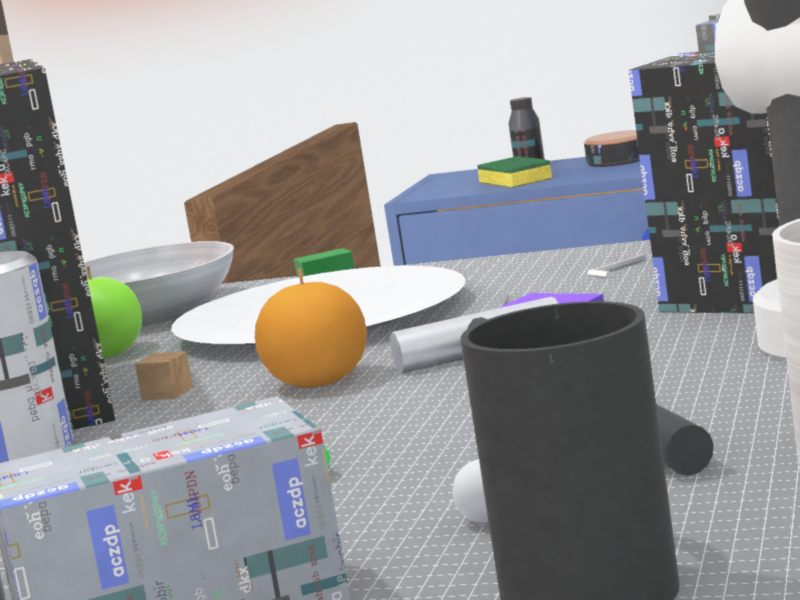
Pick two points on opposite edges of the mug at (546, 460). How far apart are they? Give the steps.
Actual size ≈ 7.1 cm
Opposite edges: (480, 469), (661, 445)
Size in pixels = √((661 − 480)² + (469 − 445)²) = 183 px
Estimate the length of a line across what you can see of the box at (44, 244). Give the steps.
Actual size ≈ 3.8 cm
Opposite edges: (16, 250), (78, 238)
Size in pixels = √((78 − 16)² + (250 − 238)²) = 63 px
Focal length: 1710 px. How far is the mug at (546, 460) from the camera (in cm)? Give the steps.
Distance from the camera = focal length × actual size ÷ size in pixels = 1710 × 7.1 ÷ 183 = 66.3 cm
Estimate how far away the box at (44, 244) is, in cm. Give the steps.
Distance from the camera = focal length × actual size ÷ size in pixels = 1710 × 3.8 ÷ 63 = 103.1 cm
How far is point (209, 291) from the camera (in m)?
1.363
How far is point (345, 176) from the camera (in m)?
3.615
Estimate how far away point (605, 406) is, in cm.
64.4
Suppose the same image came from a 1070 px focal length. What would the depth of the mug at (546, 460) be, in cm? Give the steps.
Distance from the camera = focal length × actual size ÷ size in pixels = 1070 × 7.1 ÷ 183 = 41.5 cm
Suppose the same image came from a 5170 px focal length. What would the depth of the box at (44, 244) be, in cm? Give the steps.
Distance from the camera = focal length × actual size ÷ size in pixels = 5170 × 3.8 ÷ 63 = 311.8 cm
